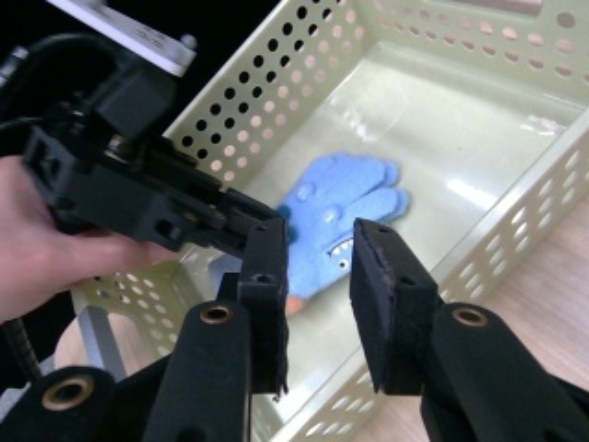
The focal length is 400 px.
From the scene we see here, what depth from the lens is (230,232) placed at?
0.23 m

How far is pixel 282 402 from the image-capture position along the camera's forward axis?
0.768 ft

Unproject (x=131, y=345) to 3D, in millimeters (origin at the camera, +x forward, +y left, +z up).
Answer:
(320, 133, -101)

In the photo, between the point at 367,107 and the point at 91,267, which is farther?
the point at 367,107

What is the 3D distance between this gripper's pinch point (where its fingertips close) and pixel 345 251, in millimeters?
125

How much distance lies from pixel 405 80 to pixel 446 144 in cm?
6.9

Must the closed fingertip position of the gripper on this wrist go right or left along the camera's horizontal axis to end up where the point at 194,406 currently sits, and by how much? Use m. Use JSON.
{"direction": "left", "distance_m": 0.017}

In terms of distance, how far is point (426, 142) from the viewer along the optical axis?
26.2 cm

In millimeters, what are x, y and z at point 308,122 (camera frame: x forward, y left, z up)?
(326, -11, 80)

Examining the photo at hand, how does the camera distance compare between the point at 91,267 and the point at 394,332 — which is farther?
the point at 91,267

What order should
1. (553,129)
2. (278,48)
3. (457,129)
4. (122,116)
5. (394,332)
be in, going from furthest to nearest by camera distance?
(278,48)
(457,129)
(553,129)
(122,116)
(394,332)

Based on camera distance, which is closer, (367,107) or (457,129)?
(457,129)

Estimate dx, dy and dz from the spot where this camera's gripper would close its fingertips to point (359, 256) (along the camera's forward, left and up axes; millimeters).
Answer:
(-17, -11, -2)

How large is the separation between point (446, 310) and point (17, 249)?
0.637 feet

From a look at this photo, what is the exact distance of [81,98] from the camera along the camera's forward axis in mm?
185

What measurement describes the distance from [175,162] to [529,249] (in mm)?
196

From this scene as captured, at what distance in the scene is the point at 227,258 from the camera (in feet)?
0.89

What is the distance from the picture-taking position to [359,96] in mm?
310

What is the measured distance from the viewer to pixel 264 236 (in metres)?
0.09

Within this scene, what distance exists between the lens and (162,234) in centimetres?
19.3

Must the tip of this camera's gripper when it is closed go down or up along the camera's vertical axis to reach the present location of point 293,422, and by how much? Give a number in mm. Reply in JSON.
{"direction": "down", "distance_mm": 64}

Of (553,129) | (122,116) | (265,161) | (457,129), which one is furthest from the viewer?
(265,161)

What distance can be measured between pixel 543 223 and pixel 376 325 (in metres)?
0.15

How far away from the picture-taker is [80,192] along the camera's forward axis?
17.7 cm

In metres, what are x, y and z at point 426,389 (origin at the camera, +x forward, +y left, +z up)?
(0.074, -0.024, -0.031)

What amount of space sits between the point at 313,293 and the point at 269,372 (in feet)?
0.53

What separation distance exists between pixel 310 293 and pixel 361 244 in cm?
14.4
